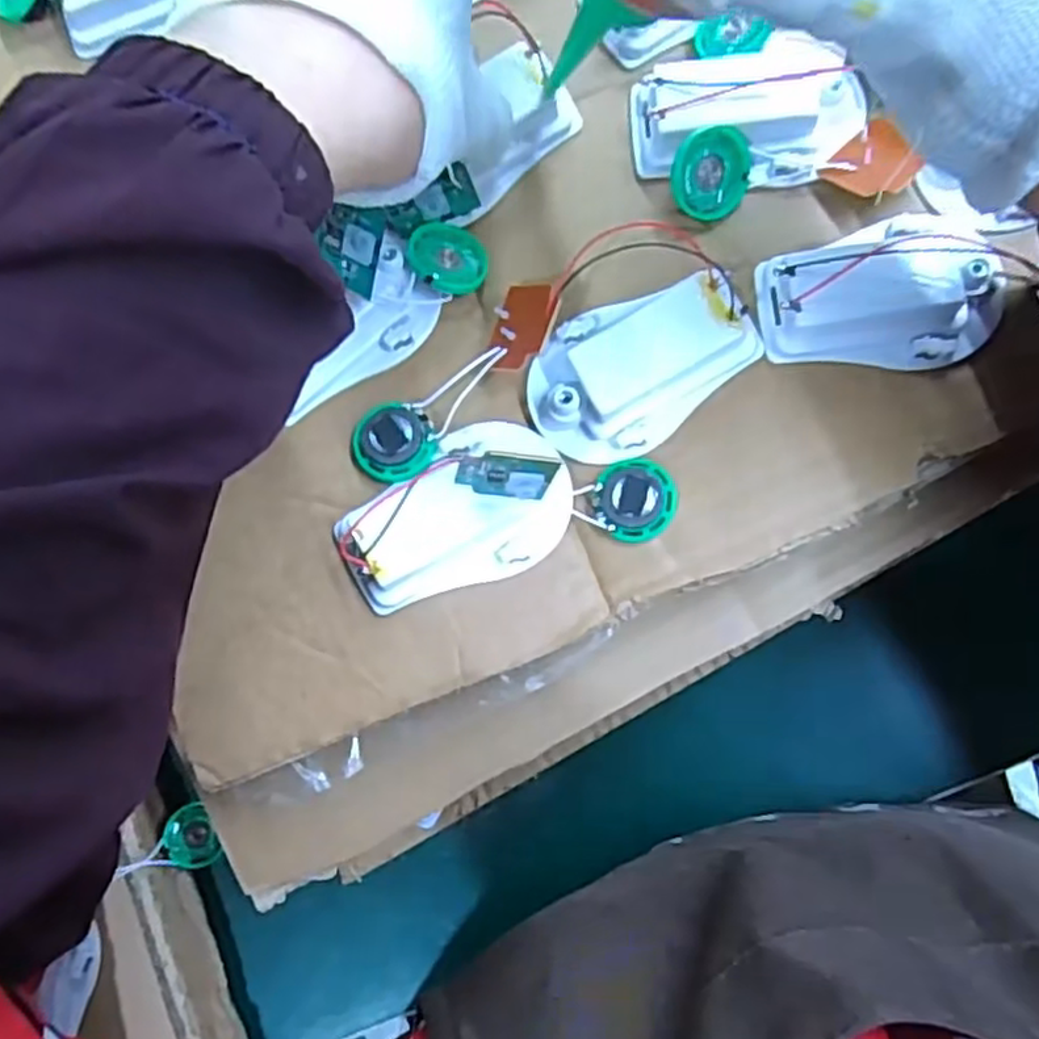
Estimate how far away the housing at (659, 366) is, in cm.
28.0
